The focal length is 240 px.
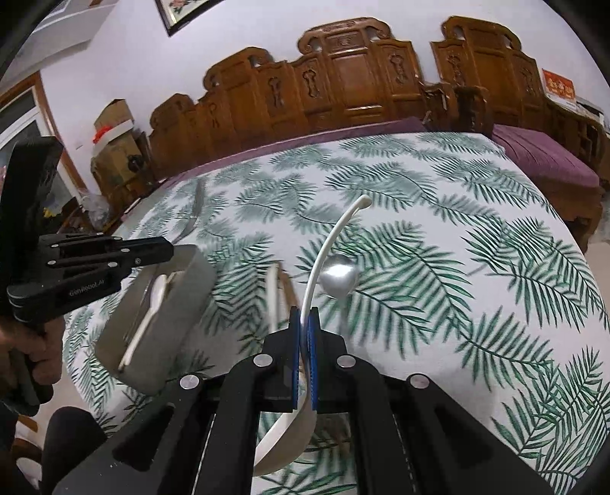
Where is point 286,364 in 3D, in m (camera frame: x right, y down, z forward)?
(-0.006, 0.039, 0.078)

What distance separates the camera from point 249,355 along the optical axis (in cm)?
21.6

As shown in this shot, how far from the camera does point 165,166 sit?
5.535 ft

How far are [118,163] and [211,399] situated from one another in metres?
2.216

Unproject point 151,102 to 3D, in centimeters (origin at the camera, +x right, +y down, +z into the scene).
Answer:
(-130.3, -132.1, 136.3)

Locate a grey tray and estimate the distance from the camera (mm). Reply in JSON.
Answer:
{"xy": [163, 324], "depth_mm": 224}

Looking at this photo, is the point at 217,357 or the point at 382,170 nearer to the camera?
the point at 217,357

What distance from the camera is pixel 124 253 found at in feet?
0.432

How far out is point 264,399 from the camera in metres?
0.064

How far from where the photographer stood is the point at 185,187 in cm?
76.9

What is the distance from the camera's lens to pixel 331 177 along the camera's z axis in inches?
17.48

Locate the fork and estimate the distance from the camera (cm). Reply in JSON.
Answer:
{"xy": [194, 215], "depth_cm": 52.7}

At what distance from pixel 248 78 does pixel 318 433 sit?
159.9 centimetres

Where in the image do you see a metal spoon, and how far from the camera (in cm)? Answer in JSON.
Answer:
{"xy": [339, 280], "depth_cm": 23.5}

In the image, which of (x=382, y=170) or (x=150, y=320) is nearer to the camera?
(x=150, y=320)

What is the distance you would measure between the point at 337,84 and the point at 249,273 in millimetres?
1194

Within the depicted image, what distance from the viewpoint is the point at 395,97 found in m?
0.932

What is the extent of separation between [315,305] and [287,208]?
214mm

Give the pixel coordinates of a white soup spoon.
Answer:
[328, 244]

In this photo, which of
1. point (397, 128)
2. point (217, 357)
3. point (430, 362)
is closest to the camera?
point (430, 362)

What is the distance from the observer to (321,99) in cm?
107.2
